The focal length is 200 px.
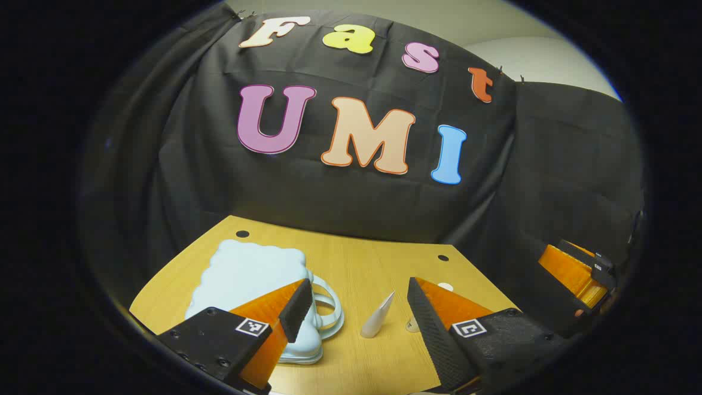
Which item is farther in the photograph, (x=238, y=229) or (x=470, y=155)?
(x=470, y=155)

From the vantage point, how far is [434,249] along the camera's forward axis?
0.783 m

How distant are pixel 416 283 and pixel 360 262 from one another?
0.513 metres

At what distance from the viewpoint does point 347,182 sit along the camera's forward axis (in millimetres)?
724

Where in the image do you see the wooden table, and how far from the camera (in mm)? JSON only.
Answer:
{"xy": [374, 259], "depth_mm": 640}

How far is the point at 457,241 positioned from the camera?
2.817ft

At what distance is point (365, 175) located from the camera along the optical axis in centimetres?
72.1

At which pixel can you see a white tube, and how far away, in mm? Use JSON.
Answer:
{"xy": [379, 316], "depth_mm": 265}

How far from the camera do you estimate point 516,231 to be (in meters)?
0.594

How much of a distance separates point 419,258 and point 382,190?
34.3cm

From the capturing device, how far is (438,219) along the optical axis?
2.683 ft

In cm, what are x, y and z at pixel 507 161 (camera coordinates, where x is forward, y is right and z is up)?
(72.9, 80.7, 22.0)

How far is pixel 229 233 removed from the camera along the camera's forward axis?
0.587 m

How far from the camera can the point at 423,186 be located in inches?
29.87

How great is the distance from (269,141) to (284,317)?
0.680 metres

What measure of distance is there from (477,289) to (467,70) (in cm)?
111.0

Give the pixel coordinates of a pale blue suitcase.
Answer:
(248, 275)

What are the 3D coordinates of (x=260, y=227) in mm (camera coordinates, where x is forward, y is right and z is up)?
(701, -366, -133)
